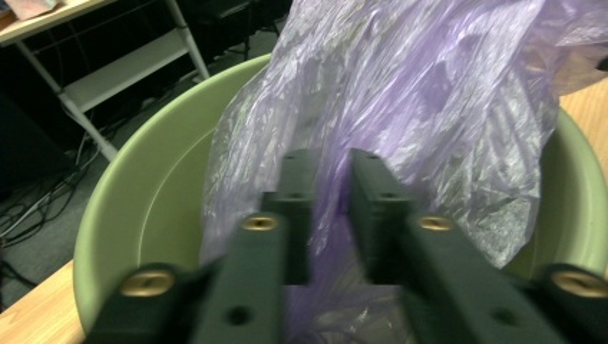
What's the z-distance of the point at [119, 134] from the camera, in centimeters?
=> 183.4
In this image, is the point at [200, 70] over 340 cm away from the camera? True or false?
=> False
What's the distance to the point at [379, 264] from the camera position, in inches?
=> 3.2
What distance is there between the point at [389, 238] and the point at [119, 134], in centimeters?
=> 209.4
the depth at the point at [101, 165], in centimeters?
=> 165.2
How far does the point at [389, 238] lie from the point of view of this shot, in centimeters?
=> 7.8
